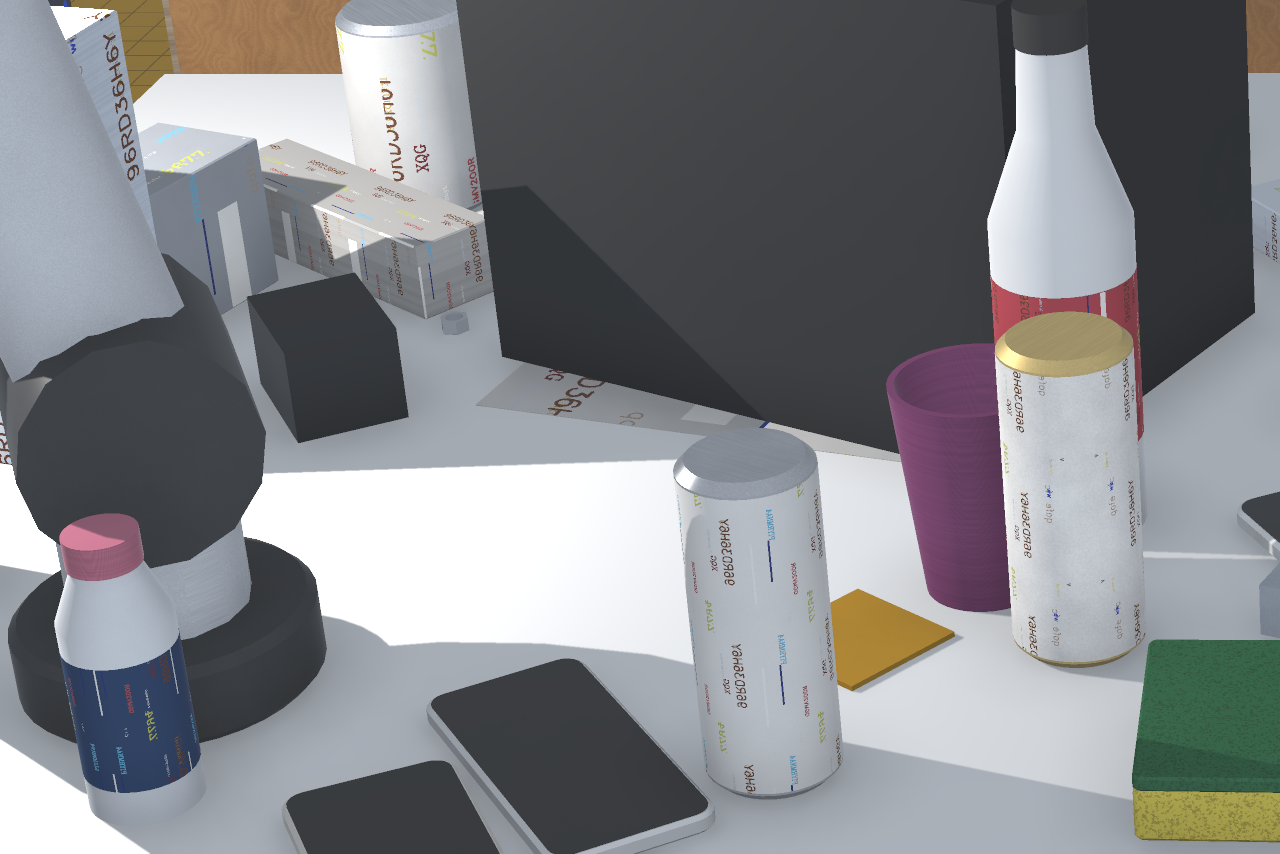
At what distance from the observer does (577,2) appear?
161.8cm

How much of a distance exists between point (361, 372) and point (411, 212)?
16.6cm

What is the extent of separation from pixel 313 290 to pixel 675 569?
0.288 metres

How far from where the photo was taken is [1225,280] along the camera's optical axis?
1673 mm

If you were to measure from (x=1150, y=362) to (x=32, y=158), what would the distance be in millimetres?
545

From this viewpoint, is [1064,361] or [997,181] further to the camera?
[997,181]

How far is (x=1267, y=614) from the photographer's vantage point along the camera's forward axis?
1.424m

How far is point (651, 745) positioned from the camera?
1.384 metres

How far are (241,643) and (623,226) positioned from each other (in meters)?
0.322

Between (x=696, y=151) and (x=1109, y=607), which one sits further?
(x=696, y=151)

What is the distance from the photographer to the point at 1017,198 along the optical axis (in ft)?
4.779

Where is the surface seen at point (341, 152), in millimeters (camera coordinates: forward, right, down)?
(2018, -167, -154)

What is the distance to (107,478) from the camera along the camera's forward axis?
1389 mm

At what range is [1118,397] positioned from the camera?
4.502ft

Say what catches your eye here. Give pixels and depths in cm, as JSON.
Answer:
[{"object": "bottle", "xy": [126, 677], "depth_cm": 135.6}, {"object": "can", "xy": [759, 612], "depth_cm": 131.6}]

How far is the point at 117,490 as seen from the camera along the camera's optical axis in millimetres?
1392

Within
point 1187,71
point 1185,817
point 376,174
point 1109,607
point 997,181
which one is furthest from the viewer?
point 376,174

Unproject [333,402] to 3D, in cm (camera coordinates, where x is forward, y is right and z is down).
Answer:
(167.8, -14.3, -1.1)
